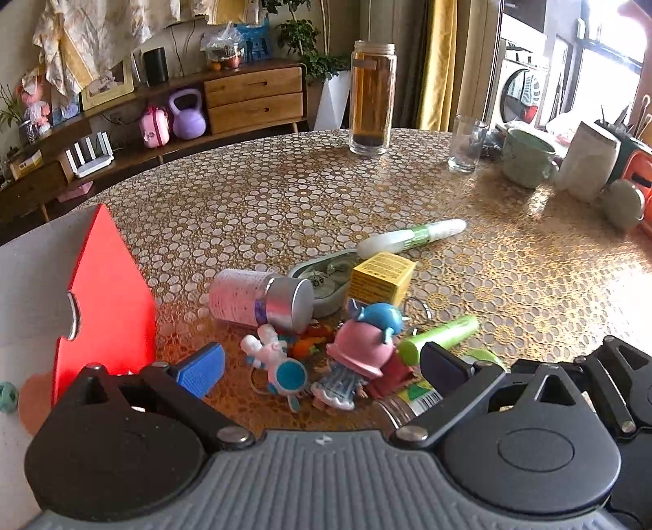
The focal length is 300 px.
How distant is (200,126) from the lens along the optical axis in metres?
1.310

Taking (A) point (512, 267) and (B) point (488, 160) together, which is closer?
(A) point (512, 267)

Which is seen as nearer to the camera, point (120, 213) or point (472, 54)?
point (120, 213)

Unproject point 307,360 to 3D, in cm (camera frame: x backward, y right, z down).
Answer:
(-19.9, -1.0, 6.0)

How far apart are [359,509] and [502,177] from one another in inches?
19.87

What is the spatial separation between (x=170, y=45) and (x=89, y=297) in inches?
69.93

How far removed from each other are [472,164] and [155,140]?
1444 millimetres

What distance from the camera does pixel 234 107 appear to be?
4.310ft

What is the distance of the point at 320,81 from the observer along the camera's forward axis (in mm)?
1378

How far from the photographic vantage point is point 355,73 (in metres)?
0.354

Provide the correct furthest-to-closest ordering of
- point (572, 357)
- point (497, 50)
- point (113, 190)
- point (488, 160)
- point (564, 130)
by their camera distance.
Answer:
point (564, 130) → point (497, 50) → point (488, 160) → point (113, 190) → point (572, 357)

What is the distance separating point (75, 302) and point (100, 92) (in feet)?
5.871

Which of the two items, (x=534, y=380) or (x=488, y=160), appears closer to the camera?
(x=534, y=380)

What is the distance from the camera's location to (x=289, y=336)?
20.1cm

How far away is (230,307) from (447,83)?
1687 mm

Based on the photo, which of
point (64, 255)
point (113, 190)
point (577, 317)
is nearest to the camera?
point (64, 255)

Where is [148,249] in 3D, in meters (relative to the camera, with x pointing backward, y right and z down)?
(-0.293, -0.190, -0.023)

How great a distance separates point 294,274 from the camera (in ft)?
0.805

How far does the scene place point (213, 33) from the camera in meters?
1.170

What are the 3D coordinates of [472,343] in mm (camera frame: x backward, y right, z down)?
(-215, 117, 56)

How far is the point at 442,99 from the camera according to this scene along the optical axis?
1.376m

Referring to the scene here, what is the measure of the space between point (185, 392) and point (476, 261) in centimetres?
28.2

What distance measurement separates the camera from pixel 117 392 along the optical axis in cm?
6.7
